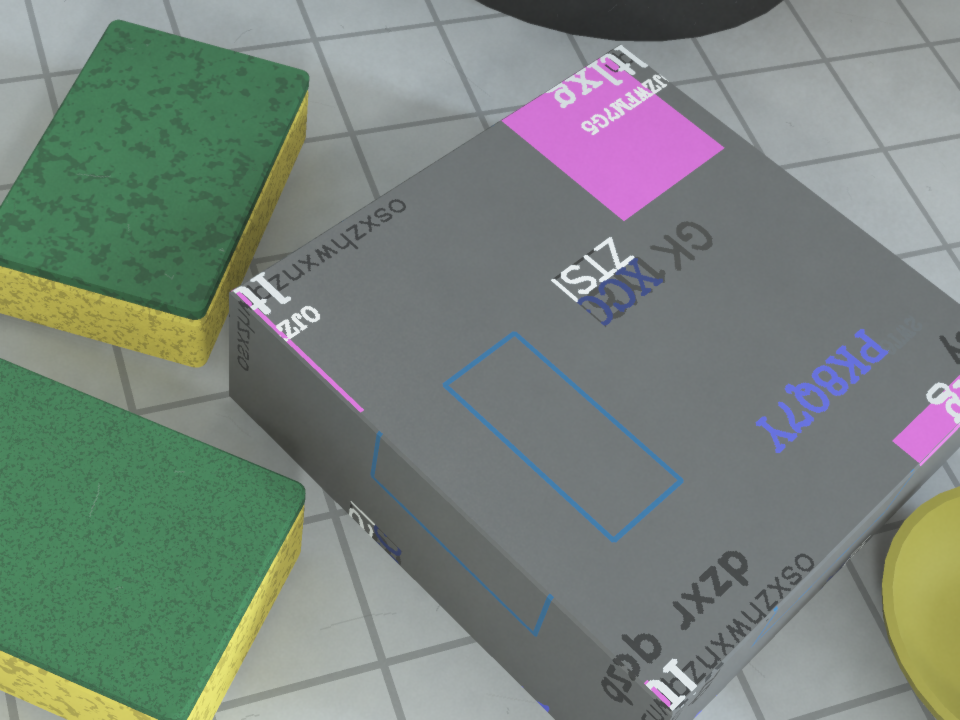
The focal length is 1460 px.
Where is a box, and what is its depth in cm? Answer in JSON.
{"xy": [606, 389], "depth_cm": 39.1}
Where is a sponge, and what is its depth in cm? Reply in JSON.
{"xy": [151, 192], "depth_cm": 43.6}
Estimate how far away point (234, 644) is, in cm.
36.5
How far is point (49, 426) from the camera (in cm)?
38.0
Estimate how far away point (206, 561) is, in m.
0.364
